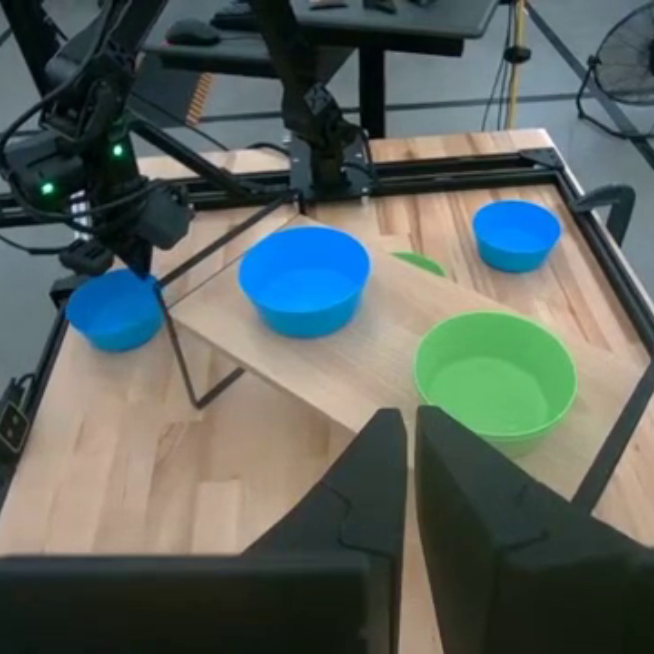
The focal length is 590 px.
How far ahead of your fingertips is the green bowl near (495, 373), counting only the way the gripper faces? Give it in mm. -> About 337 mm
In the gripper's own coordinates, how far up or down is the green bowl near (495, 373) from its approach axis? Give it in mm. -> Down 144 mm
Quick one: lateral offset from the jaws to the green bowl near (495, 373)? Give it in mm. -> Right 101 mm
